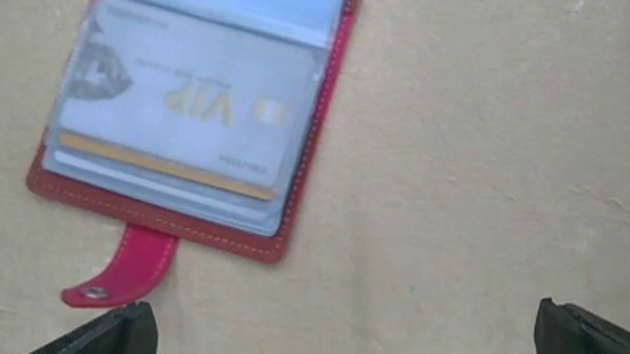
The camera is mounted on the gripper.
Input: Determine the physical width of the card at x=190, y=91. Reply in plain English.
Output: Measured across, the card at x=190, y=91 comes to 2.4 inches.
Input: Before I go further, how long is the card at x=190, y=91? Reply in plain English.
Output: The estimated length of the card at x=190, y=91 is 3.6 inches.
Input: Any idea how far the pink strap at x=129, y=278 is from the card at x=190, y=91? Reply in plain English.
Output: A straight line from the pink strap at x=129, y=278 to the card at x=190, y=91 would be 2.9 inches long.
